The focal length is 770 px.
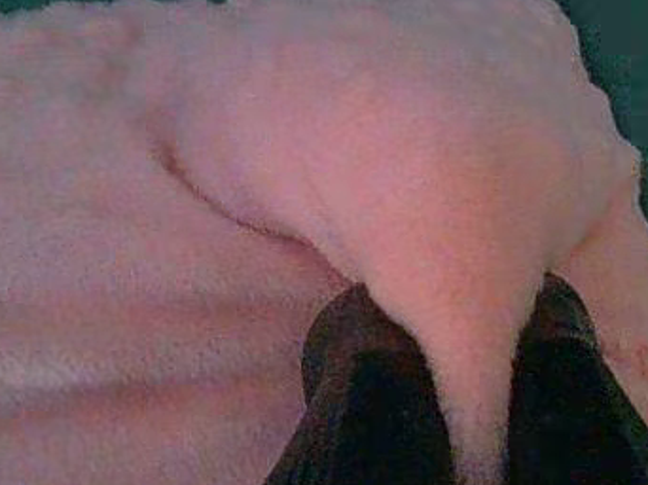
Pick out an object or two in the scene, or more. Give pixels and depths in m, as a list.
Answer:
- pillow (410, 137): 0.079 m

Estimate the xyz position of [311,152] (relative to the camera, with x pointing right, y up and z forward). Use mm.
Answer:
(-1, 11, 94)

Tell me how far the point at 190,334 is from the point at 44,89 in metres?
0.065

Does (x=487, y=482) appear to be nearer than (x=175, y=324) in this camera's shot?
Yes

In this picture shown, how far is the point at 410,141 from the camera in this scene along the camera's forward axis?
0.259 ft

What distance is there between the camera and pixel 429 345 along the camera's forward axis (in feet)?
0.223

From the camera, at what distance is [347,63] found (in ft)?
0.319

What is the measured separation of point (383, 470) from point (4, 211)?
82 millimetres

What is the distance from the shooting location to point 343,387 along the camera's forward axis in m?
0.066

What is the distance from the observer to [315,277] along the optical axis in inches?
4.11

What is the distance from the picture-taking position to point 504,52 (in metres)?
0.112

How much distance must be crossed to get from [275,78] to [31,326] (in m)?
0.046

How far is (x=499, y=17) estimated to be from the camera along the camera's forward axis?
5.44 inches

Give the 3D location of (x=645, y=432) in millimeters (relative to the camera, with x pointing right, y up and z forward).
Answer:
(28, -17, 64)

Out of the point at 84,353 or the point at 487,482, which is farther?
the point at 84,353

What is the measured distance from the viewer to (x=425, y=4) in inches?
5.48

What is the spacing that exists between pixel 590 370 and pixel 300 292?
0.047 meters

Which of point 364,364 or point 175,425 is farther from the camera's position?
point 175,425
